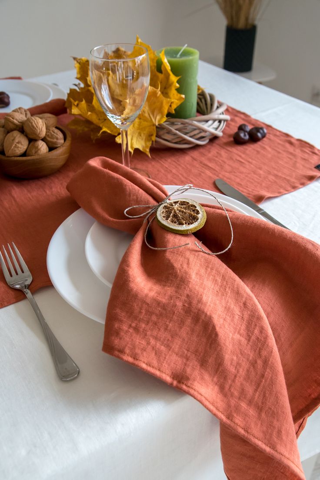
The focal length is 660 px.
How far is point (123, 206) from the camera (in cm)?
79.5
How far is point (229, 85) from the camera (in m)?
1.28
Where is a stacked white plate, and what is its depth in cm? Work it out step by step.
Location: (100, 256)
Edge pixels: (52, 279), (223, 195)
Span in pixels = sqrt((223 - 52)^2 + (279 - 195)^2) = 191 px
Actual span: about 21.8 cm
Distance = focal length * actual span / span in pixels = 660 * 21.8 / 191 = 75.3 cm
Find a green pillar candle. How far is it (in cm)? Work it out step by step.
Location: (186, 76)
Edge pixels: (178, 46), (190, 118)
Span in pixels = sqrt((190 - 178)^2 + (118 - 46)^2) = 73 px
Actual span: about 11.3 cm
Distance = focal length * actual span / span in pixels = 660 * 11.3 / 73 = 102.2 cm
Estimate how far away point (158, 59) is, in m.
1.01
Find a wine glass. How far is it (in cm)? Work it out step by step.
Location: (121, 85)
Edge pixels: (116, 43), (129, 167)
Span in pixels = sqrt((129 - 116)^2 + (167 - 43)^2) = 125 px
Actual span: about 15.8 cm
Distance = focal length * actual span / span in pixels = 660 * 15.8 / 125 = 83.4 cm
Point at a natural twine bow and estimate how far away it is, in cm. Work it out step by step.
Location: (166, 201)
Edge pixels: (125, 208), (232, 230)
Span in pixels = sqrt((232 - 125)^2 + (230 - 208)^2) = 109 px
Actual span: about 12.9 cm
Distance = focal length * actual span / span in pixels = 660 * 12.9 / 109 = 78.1 cm
